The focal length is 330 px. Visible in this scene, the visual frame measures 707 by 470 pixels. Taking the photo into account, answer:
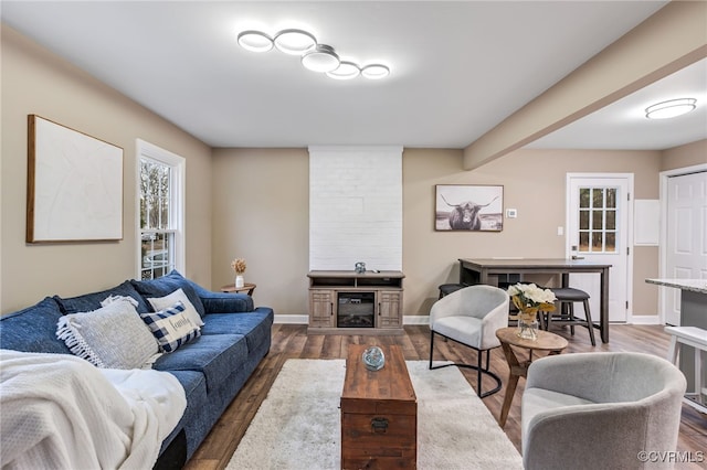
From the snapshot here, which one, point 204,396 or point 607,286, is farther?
point 607,286

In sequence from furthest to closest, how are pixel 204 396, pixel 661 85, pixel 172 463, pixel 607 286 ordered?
pixel 607 286 > pixel 661 85 > pixel 204 396 > pixel 172 463

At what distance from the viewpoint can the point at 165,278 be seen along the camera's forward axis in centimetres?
310

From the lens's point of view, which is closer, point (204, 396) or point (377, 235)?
point (204, 396)

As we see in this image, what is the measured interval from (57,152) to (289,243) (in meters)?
2.84

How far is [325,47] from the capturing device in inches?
79.4

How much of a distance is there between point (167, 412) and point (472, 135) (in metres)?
3.95

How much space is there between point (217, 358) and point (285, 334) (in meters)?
2.05

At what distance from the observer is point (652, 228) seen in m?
4.66

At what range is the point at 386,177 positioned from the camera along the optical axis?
4602 millimetres

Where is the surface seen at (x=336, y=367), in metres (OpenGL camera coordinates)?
(-0.16, -1.27, -3.11)

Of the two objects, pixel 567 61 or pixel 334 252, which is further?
pixel 334 252

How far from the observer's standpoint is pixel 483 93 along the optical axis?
8.97 ft

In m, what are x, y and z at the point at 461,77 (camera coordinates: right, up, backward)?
(0.81, 1.19, -2.46)

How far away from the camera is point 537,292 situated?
2318mm

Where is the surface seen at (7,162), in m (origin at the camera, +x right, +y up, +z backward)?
(-1.98, 0.41, -1.86)

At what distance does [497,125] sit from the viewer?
357 centimetres

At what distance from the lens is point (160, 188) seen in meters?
3.57

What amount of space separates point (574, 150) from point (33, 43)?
585 centimetres

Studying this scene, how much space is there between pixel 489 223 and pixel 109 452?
462 centimetres

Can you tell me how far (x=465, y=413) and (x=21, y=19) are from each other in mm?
3665

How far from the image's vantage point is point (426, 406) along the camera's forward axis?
7.96 ft

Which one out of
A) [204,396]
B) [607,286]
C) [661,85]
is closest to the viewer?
[204,396]
